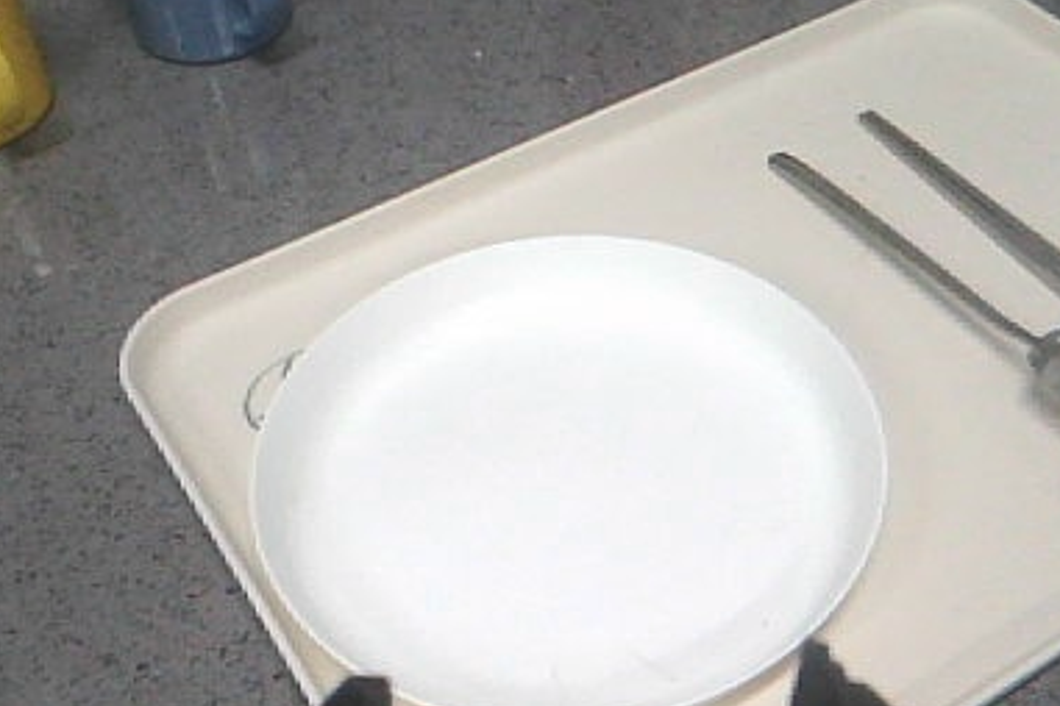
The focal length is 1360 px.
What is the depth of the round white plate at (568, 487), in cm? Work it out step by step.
Real span ≈ 18.1 cm
Edges: (254, 485), (886, 485)
Apparent span = 886 − 254 = 632 px
Depth = focal length × real span / apparent span = 1360 × 18.1 / 632 = 38.9 cm
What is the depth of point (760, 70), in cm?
54.0
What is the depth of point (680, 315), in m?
0.45
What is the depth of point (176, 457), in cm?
41.4
